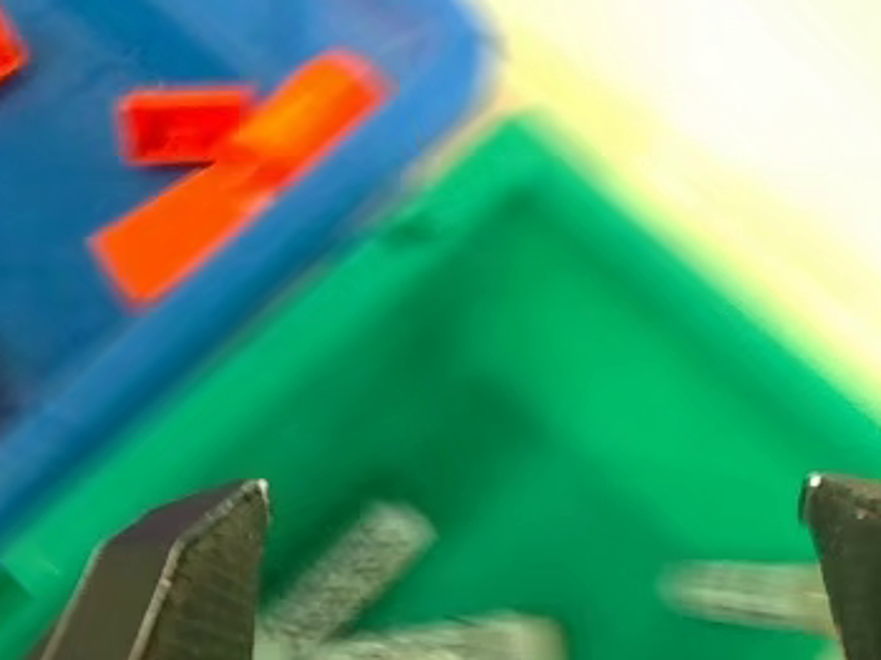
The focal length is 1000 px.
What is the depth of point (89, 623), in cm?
7.0
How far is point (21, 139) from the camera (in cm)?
25.6
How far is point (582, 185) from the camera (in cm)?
18.1
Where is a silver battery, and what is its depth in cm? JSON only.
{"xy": [368, 557], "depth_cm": 22.0}
